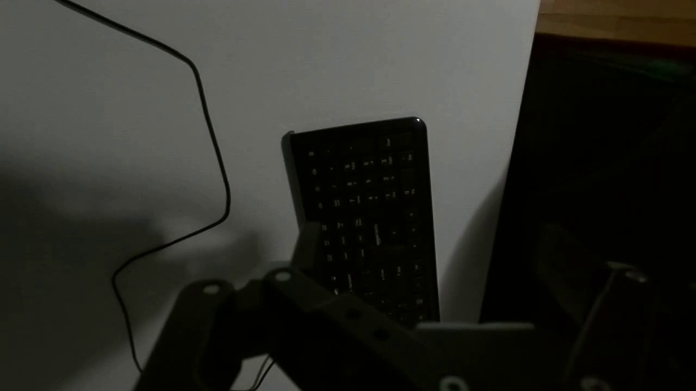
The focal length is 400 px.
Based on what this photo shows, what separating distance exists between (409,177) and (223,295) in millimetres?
330

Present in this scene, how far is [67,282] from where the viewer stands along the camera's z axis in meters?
0.50

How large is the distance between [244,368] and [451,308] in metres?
0.29

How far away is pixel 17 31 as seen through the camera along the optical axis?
38.5cm

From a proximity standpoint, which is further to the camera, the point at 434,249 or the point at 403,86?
the point at 434,249

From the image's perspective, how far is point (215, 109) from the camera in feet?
1.35

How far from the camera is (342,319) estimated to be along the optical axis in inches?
3.52

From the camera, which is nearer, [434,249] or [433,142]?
[433,142]

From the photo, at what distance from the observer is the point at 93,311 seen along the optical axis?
0.51 m

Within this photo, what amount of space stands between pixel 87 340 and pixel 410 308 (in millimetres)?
432

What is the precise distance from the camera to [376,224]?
437 mm

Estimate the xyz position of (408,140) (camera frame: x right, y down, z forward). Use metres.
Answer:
(0.059, -0.057, 0.405)

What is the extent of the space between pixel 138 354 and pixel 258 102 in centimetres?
39.1

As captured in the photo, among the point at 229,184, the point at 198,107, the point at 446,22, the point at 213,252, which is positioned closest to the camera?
the point at 446,22

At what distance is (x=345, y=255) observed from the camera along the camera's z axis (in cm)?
44.7

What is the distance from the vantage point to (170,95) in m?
0.41

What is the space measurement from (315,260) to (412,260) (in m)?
0.34

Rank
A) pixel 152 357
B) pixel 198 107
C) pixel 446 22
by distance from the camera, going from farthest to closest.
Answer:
pixel 198 107, pixel 446 22, pixel 152 357

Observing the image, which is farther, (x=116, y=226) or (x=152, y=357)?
(x=116, y=226)

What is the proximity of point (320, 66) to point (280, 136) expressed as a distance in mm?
83

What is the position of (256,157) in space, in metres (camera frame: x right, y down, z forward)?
(-0.101, -0.043, 0.431)

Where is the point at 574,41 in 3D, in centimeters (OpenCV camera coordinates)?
(21.7, -15.2, 38.7)

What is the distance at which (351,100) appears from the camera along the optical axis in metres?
0.41
